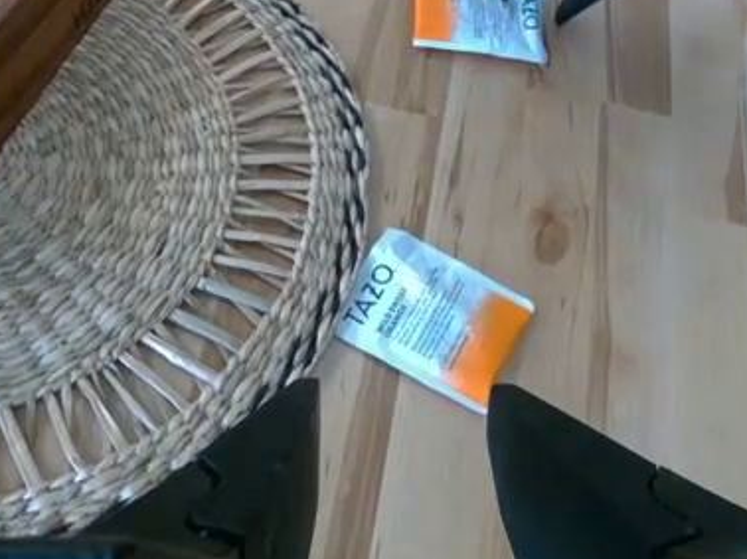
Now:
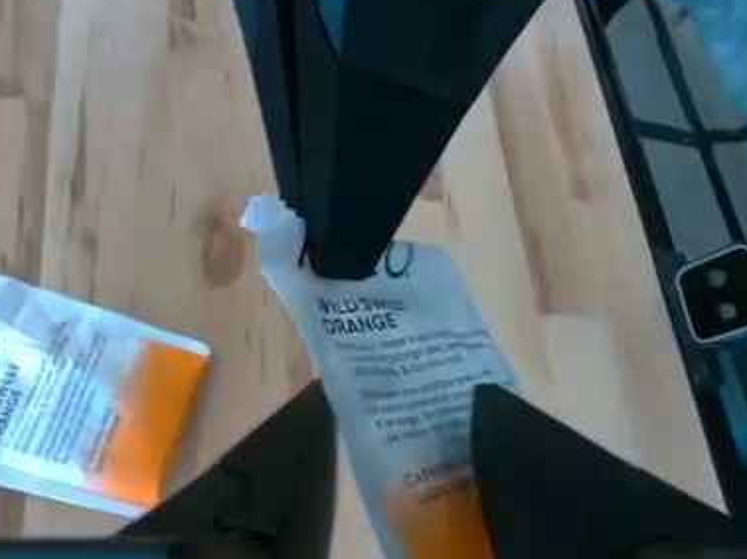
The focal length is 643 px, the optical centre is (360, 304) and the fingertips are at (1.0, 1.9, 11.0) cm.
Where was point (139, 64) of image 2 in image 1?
[504, 98]
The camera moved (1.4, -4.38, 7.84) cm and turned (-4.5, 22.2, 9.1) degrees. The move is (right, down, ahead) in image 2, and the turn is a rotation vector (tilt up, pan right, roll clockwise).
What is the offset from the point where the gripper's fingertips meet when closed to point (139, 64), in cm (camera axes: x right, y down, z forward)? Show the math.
Same point in image 1: (504, 98)
Lens distortion: small
With the camera's turn undone = (504, 98) rotated by (4.5, -22.2, -9.1) degrees = (213, 40)
Parallax in x = 213 - 139 = 74 px
Pixels from centre = 213 - 360 = -147 px
Depth = (focal length * move right - pixels from centre * move ahead) / parallax = (643 * 1.4 - (-147) * 7.84) / 74 = (900.2 - (-1152.48)) / 74 = 2052.68 / 74 = 27.7 cm
Right of the camera ≈ -9.6 cm
Down from the camera ≈ -10.5 cm
From the fingertips = (right, down, depth) - fingertips = (-9.6, -10.5, 27.7) - (1.0, 1.9, 11.0) = (-10.6, -12.4, 16.7) cm
Between the fingers? no
